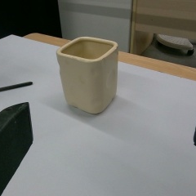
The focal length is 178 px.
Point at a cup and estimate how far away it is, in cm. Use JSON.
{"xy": [90, 73], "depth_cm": 25.2}
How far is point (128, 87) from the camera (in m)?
0.372
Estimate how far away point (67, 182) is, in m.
0.222
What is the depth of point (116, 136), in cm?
27.4
